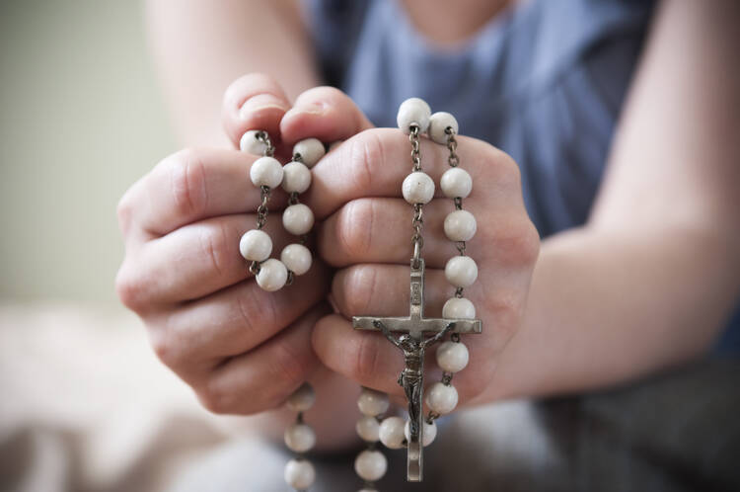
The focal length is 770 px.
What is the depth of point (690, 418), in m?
0.203
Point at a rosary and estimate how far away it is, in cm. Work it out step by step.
Position in the image: (390, 326)
Opposite edges: (375, 489), (402, 104)
Apparent span = sqrt((402 - 375)^2 + (489 - 104)^2) = 386 px
True span: about 8.5 cm
Depth = focal length * true span / apparent span = 770 * 8.5 / 386 = 17.0 cm
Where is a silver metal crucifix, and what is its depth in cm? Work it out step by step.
Position in the image: (415, 355)
Opposite edges: (413, 481), (419, 258)
Apparent span = sqrt((419 - 413)^2 + (481 - 258)^2) = 223 px
True span: about 4.9 cm
Depth = focal length * true span / apparent span = 770 * 4.9 / 223 = 16.9 cm
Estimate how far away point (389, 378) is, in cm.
17.5
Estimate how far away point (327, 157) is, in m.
0.176
